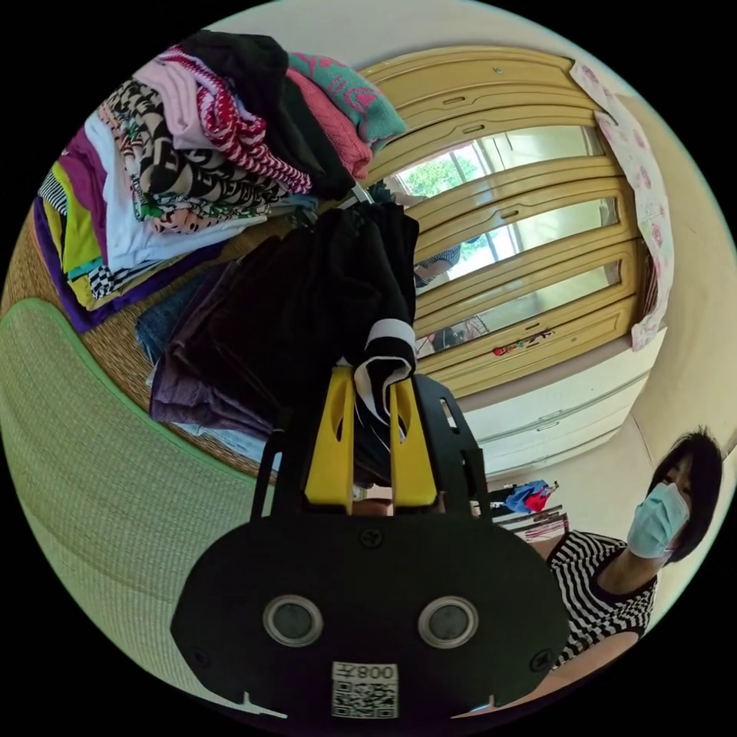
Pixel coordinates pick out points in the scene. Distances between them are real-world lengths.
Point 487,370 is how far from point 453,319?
47.5 cm.
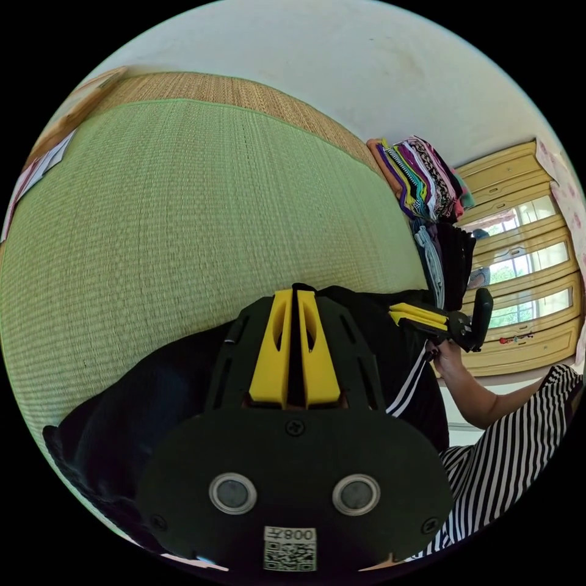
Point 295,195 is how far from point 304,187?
4.4 cm.
